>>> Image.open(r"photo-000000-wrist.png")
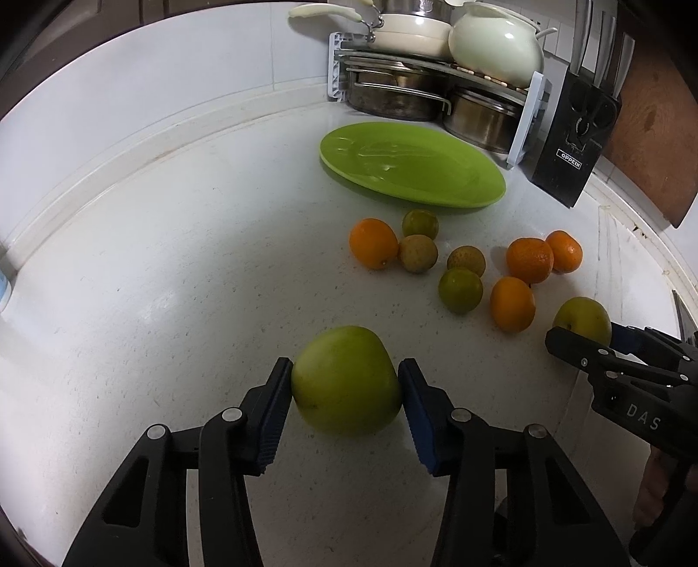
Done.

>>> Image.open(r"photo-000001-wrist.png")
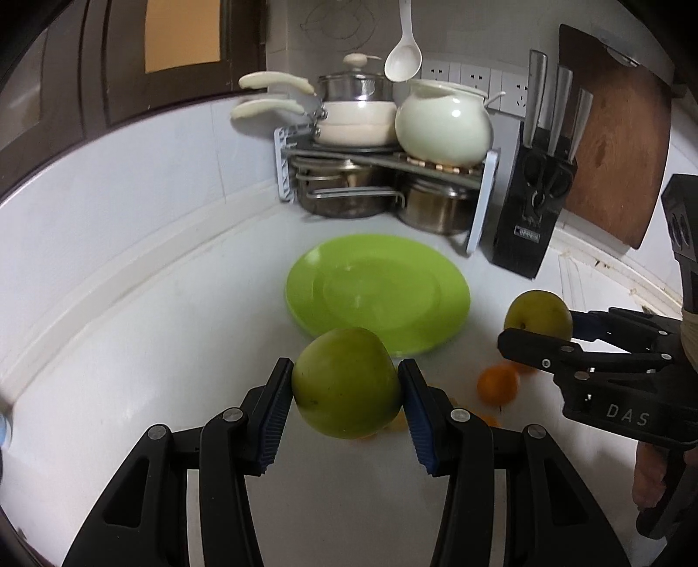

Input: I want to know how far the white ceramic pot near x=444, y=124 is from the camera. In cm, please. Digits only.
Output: 28.8
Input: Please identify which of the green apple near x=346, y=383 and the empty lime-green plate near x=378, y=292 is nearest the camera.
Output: green apple
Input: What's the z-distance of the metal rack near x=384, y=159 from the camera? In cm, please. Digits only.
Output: 37.0
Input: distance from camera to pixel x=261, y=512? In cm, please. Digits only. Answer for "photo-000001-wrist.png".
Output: 14.5
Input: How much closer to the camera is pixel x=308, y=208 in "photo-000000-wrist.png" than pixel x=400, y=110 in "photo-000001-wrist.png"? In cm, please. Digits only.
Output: 9.7
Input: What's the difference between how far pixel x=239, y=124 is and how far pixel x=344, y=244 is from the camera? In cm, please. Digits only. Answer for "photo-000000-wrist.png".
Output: 18.4
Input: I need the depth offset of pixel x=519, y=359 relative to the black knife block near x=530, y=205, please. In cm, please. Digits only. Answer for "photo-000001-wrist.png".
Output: -17.3
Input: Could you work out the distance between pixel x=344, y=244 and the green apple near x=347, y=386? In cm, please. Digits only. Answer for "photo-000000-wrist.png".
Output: 12.9
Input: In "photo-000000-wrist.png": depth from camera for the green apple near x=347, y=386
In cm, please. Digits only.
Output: 9.3
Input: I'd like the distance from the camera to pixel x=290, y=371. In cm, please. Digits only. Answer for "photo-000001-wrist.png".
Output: 10.9
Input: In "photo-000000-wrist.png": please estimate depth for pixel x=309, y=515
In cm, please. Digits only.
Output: 9.7
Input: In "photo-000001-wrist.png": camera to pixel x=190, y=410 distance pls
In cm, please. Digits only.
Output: 20.5
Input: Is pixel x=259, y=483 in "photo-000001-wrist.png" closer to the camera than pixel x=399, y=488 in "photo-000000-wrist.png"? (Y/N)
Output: N
